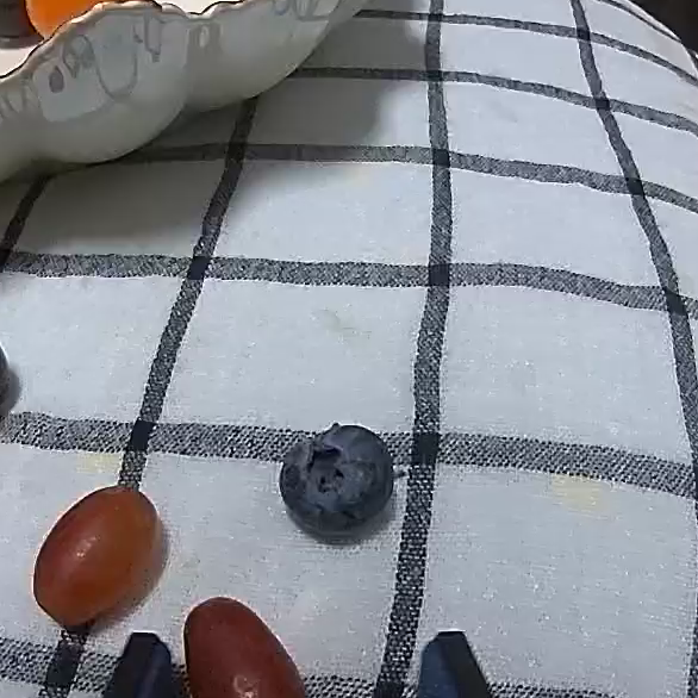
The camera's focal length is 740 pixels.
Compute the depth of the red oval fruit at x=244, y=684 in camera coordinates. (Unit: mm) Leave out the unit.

114

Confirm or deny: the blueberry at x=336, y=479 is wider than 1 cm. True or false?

true

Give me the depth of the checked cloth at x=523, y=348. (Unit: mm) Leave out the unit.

161

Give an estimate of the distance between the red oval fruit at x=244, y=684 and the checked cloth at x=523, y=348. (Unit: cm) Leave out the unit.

9.8

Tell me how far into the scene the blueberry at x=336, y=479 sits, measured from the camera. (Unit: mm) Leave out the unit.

134

